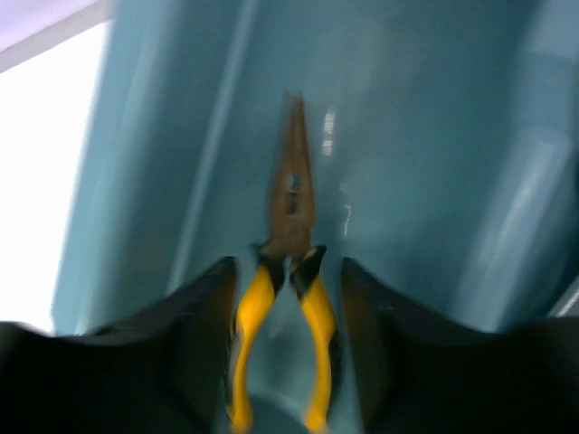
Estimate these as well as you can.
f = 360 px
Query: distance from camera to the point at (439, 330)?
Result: 7 centimetres
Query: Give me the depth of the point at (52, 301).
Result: 13 centimetres
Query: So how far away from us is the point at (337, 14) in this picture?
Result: 17 centimetres
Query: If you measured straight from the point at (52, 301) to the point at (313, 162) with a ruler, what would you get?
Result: 12 centimetres
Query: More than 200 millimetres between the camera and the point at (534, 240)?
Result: no
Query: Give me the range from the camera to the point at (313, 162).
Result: 18 centimetres
